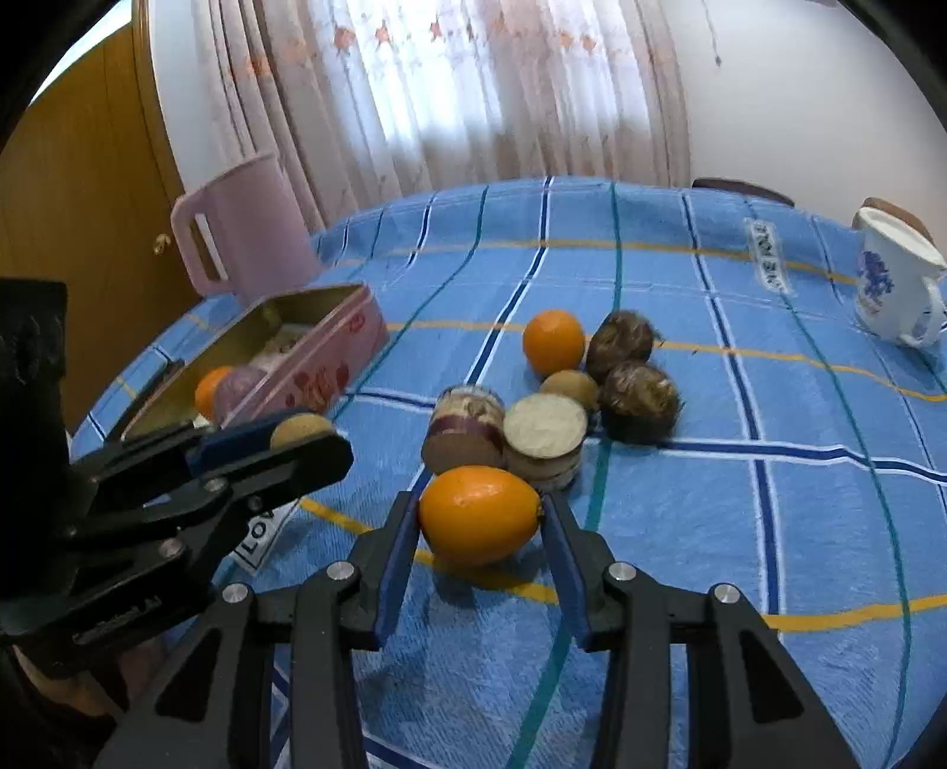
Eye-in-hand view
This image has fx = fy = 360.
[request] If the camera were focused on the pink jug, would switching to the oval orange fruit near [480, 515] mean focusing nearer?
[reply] yes
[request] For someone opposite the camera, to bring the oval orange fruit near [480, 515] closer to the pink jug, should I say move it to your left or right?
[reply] right
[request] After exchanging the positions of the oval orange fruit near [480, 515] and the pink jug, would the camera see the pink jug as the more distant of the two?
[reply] no
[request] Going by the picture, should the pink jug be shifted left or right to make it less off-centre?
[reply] right
